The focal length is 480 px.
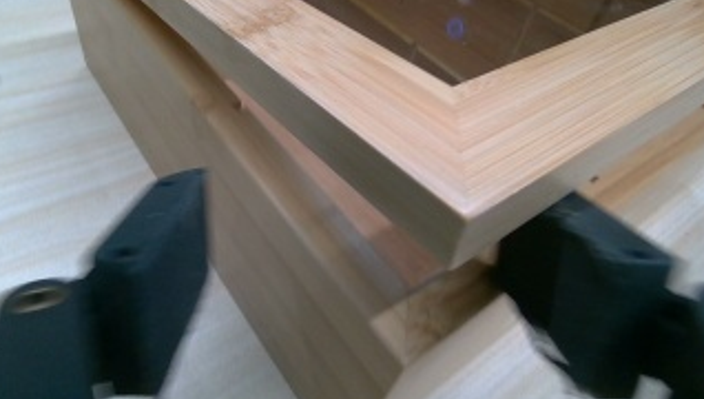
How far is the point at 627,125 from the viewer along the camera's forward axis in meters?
0.082

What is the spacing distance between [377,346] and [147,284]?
0.165ft

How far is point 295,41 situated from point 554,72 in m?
0.048

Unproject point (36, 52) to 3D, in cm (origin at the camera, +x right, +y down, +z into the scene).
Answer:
(-17.4, -8.1, 24.7)

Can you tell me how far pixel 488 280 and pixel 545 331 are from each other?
1.3 cm

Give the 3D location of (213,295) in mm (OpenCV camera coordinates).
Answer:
(-51, 35, 173)

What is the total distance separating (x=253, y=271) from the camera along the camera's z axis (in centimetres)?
13.4

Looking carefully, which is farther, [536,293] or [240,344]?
[240,344]

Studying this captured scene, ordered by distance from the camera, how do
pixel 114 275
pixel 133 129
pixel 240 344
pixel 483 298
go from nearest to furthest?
pixel 114 275 < pixel 483 298 < pixel 240 344 < pixel 133 129

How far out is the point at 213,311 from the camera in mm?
169

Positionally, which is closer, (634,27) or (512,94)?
(512,94)

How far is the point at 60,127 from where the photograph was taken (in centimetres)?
21.4

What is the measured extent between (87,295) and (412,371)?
64 millimetres

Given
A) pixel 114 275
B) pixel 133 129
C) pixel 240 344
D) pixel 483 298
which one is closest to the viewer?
pixel 114 275

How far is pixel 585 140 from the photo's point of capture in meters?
0.076

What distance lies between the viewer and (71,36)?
26.1 cm

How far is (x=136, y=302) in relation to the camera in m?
0.065

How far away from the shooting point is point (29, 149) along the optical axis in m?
0.202

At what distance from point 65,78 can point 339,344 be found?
21.5 centimetres

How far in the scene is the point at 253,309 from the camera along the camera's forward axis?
0.514 ft

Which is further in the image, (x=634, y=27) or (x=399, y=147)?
(x=634, y=27)

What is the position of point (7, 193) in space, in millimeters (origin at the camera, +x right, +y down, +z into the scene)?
(-141, -2, 185)

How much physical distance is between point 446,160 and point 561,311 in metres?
0.032
